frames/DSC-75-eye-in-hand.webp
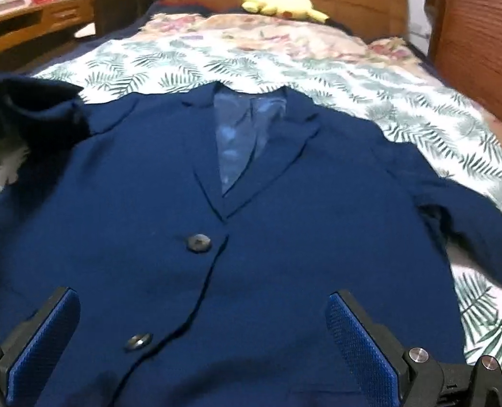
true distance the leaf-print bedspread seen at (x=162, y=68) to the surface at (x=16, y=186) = 48 cm
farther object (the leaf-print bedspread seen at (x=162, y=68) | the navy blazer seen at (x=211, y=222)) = the leaf-print bedspread
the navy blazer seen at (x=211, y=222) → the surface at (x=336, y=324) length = 16 cm
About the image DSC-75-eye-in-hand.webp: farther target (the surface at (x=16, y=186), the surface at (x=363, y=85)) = the surface at (x=363, y=85)
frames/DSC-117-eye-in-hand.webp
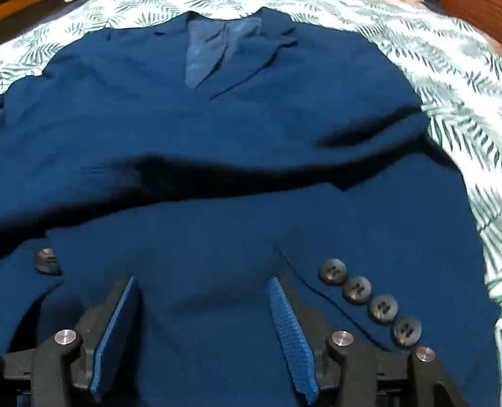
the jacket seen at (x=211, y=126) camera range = 19 cm
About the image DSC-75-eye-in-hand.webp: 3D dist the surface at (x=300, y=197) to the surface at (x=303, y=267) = 9 cm
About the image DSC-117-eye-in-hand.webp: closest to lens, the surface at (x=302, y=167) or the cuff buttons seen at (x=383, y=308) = the cuff buttons seen at (x=383, y=308)
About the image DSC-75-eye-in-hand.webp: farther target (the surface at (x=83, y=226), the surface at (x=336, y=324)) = the surface at (x=83, y=226)
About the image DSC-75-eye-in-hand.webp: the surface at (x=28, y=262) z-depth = 18 cm
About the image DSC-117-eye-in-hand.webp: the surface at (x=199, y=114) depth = 21 cm
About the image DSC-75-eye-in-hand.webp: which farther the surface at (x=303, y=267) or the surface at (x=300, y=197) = the surface at (x=300, y=197)
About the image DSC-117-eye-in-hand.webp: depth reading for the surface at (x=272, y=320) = 11 cm
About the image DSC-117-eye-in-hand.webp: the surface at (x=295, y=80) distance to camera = 26 cm
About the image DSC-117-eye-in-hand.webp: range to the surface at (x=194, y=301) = 11 cm
